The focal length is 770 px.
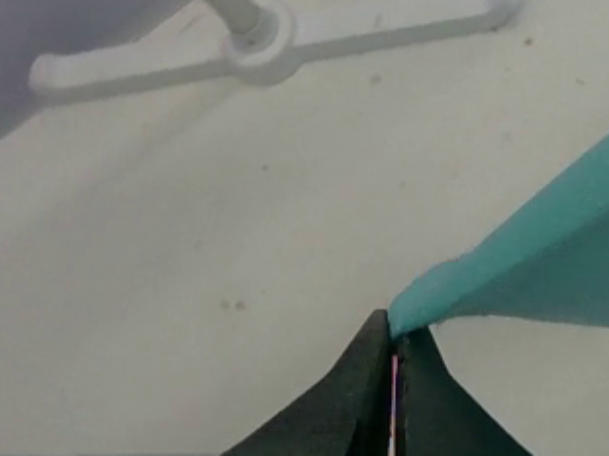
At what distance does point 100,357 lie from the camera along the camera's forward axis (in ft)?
1.809

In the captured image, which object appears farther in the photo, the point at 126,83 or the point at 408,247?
the point at 126,83

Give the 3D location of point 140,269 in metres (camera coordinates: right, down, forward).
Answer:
(-0.114, 0.029, 0.563)

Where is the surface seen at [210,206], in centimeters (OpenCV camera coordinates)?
(-6.4, -1.5, 55.8)

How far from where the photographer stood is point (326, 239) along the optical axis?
515 mm

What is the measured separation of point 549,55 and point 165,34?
0.966ft

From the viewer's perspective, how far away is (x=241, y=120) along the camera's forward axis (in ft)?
1.877

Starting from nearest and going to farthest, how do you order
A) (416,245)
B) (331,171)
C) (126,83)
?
1. (416,245)
2. (331,171)
3. (126,83)

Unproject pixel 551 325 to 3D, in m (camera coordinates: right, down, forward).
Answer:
(0.146, 0.058, 0.438)

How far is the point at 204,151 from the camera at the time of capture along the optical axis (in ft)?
1.888

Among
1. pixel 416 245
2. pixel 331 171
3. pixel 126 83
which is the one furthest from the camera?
pixel 126 83

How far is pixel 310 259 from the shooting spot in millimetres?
515

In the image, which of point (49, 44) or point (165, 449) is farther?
point (49, 44)

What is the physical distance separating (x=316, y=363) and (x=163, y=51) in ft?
0.866

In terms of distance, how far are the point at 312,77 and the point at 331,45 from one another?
0.091 ft

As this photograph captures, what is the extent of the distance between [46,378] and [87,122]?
0.197 metres

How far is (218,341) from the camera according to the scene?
1.709 ft

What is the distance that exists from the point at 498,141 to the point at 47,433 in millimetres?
362

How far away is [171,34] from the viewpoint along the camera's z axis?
2.000 feet

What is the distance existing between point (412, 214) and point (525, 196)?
7.5 cm

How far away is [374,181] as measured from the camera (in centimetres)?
51.6

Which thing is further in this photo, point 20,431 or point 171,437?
point 20,431

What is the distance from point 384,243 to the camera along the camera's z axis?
1.635 ft
